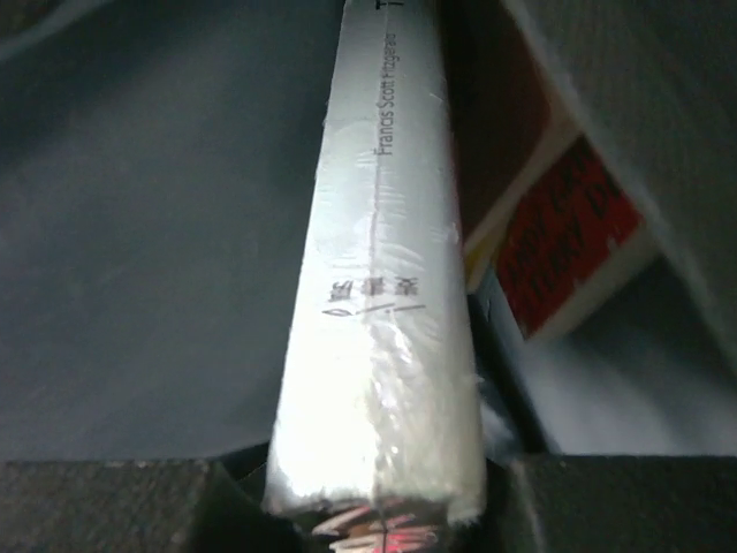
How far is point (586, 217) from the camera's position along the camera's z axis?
0.512 feet

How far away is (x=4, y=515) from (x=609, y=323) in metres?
0.199

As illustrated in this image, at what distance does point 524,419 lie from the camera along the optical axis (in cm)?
25.8

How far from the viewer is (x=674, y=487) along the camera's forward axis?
1.24 inches

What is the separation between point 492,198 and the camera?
18.5 centimetres

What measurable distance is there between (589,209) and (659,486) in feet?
0.452

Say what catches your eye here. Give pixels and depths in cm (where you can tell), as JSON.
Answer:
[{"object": "white shrink-wrapped book", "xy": [380, 288]}, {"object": "red label", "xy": [564, 248], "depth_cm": 16.9}]

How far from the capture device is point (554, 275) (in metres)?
0.176

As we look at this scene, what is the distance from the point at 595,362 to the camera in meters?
0.204

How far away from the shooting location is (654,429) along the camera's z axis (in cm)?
17.8

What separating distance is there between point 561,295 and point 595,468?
0.152 m

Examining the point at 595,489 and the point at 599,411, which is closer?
the point at 595,489

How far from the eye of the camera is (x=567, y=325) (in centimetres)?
18.2

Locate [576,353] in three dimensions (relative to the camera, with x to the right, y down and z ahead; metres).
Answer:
(0.091, 0.034, 0.214)

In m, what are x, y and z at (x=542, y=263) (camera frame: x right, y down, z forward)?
(0.064, -0.005, 0.181)

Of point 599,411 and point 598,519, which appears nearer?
point 598,519
